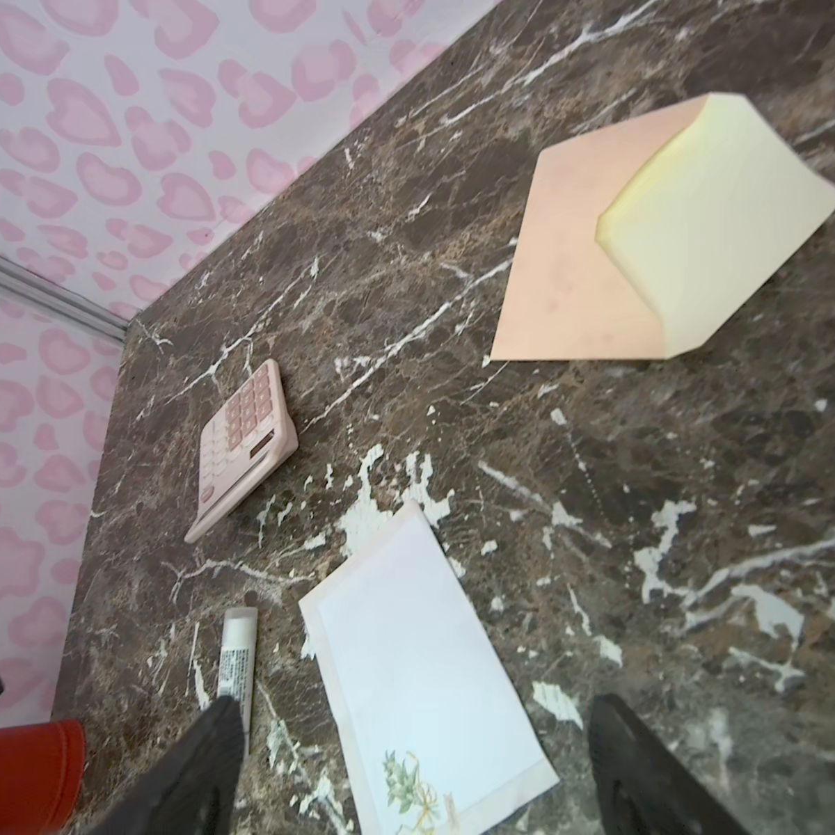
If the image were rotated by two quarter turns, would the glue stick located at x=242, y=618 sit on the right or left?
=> right
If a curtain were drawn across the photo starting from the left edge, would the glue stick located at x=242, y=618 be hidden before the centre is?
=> yes
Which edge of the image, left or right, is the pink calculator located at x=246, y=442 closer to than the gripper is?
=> left
